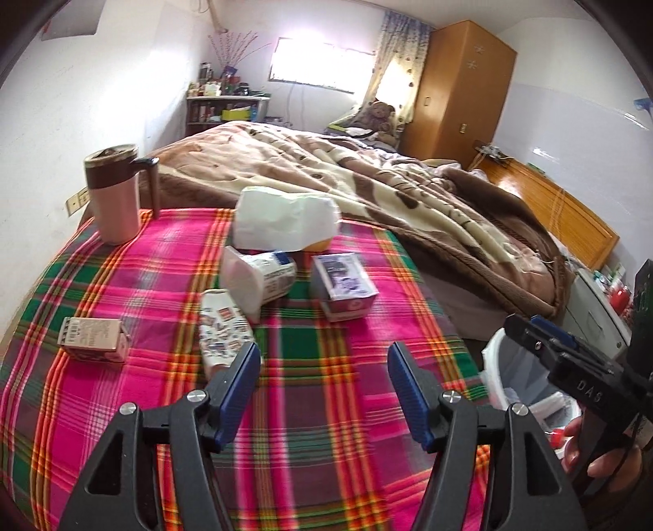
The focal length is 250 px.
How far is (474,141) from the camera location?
1.585m

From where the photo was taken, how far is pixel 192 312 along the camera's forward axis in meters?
0.230

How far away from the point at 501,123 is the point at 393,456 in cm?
245.4

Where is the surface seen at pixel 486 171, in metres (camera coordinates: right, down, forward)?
(1.302, -0.881, 1.544)

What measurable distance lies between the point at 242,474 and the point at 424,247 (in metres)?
0.507

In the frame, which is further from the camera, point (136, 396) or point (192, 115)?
point (192, 115)

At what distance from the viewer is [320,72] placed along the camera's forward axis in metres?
1.855

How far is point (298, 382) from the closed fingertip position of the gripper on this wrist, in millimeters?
92

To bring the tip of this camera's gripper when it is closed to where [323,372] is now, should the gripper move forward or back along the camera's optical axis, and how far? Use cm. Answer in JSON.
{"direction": "forward", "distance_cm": 8.6}

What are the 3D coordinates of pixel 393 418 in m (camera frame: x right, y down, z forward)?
(0.062, 0.119, 0.191)

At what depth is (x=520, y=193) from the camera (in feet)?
4.057

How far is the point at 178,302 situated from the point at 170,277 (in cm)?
4.4

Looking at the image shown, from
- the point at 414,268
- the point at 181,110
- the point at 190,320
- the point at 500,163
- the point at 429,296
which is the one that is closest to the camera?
the point at 190,320

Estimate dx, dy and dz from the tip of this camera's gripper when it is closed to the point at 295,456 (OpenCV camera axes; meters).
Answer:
(-0.020, 0.095, 0.024)

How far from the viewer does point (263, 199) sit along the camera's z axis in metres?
0.310

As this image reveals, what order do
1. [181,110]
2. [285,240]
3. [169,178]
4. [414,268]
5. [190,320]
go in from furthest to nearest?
[181,110] → [169,178] → [414,268] → [285,240] → [190,320]

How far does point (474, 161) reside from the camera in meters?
1.593

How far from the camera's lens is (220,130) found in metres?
0.998

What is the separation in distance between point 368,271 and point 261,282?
0.567 ft

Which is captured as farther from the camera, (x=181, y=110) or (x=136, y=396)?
(x=181, y=110)

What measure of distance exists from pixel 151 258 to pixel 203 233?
86mm

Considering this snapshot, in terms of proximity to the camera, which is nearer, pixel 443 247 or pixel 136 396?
pixel 136 396

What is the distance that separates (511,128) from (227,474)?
95.75 inches

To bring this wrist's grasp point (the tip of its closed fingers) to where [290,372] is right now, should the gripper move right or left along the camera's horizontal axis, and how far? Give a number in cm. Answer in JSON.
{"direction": "left", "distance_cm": 2.8}

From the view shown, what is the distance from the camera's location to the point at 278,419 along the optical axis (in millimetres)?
175

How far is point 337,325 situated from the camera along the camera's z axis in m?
0.259

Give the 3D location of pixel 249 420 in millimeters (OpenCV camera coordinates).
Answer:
(-56, 107, 169)
